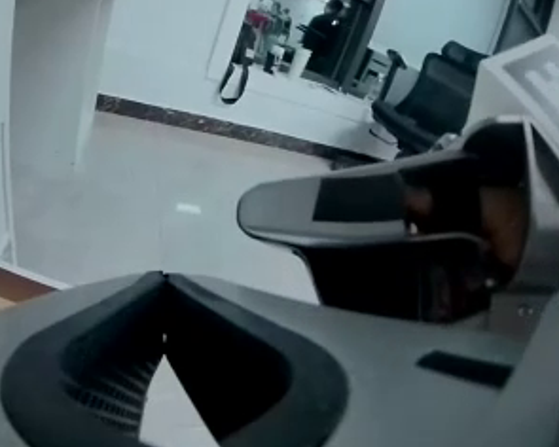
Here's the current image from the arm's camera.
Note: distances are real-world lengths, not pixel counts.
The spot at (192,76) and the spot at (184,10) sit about 32.1 cm from each other.
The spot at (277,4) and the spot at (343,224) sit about 180.6 cm from each other.
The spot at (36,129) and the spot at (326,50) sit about 182.5 cm from each other.
